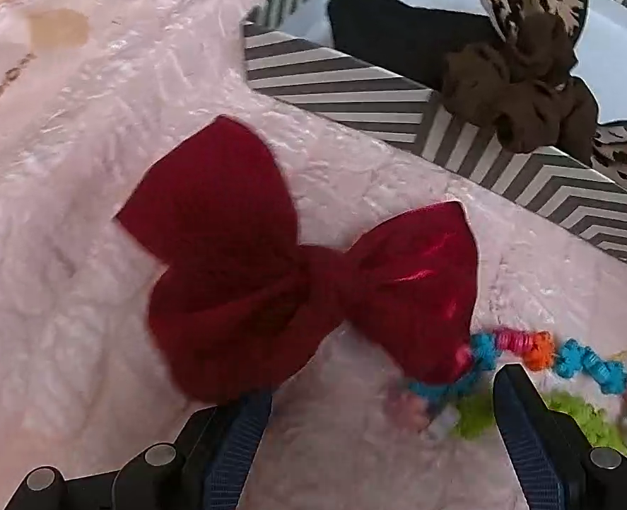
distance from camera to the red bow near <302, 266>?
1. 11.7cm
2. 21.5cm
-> 1. 11.7cm
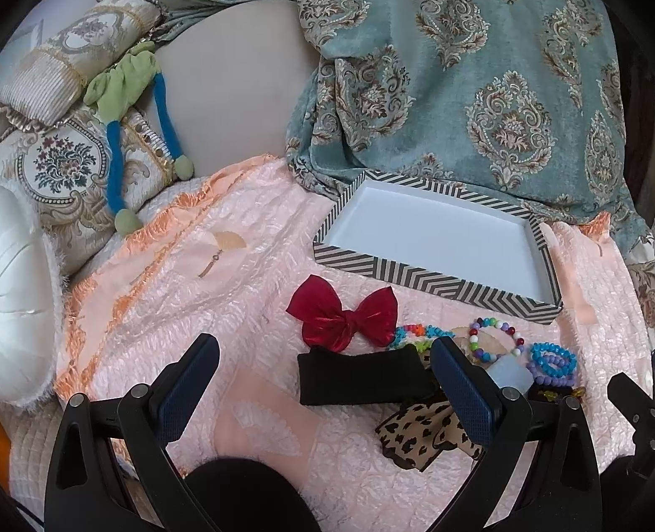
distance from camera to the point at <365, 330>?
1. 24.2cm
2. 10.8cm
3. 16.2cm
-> 1. 24.2cm
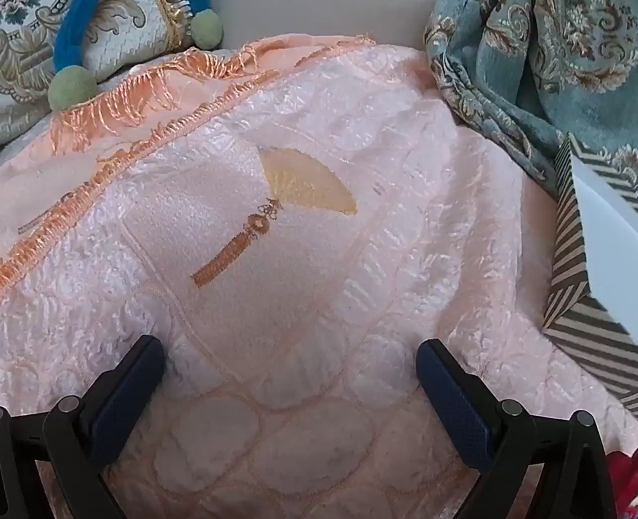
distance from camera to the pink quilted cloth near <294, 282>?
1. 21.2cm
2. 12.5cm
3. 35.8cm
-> 2. 12.5cm
